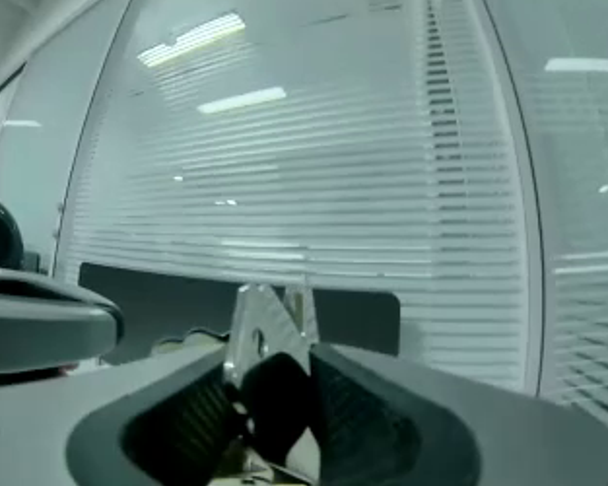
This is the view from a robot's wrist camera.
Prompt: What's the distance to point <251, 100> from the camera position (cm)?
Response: I'd estimate 61.5 cm.

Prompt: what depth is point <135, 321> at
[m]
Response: Roughly 0.591 m.

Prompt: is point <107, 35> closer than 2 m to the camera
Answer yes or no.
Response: yes

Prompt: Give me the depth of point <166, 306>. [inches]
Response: Depth: 22.4 in.

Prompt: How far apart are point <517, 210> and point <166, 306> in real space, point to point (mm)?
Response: About 682 mm apart.

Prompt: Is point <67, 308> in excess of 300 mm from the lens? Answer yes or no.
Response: no

